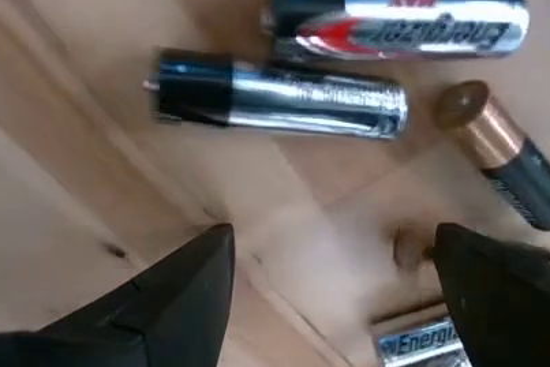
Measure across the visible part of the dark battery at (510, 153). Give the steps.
Actual span ≈ 1.3 cm
Endpoints: (486, 176), (528, 138)
Span in pixels = √((528 − 486)² + (176 − 138)²) = 57 px
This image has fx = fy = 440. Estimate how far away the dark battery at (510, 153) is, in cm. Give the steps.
Depth = focal length × actual span ÷ span in pixels = 440 × 1.3 ÷ 57 = 10.0 cm
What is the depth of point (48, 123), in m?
0.088
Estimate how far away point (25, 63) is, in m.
0.081
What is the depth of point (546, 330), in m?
0.066
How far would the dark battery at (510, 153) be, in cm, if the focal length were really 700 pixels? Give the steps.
Depth = focal length × actual span ÷ span in pixels = 700 × 1.3 ÷ 57 = 16.0 cm
